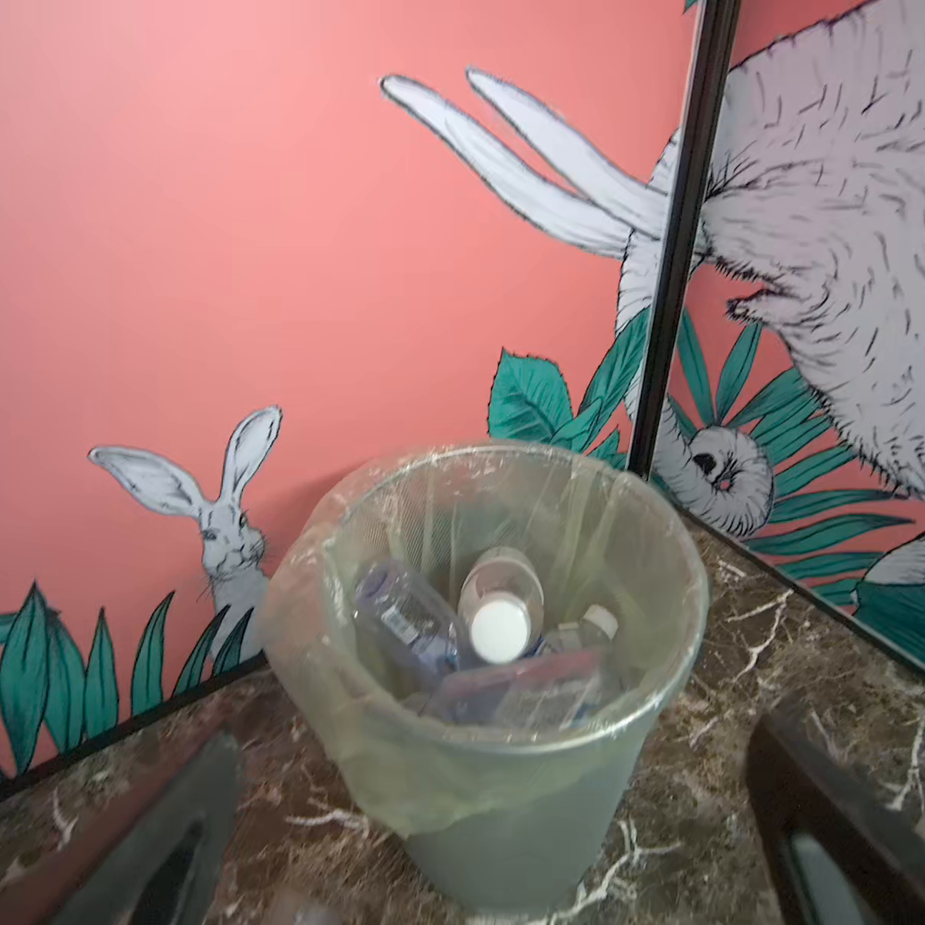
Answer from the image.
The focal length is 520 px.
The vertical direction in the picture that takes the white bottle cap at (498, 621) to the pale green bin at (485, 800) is down.
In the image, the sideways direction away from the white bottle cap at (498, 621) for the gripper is left.
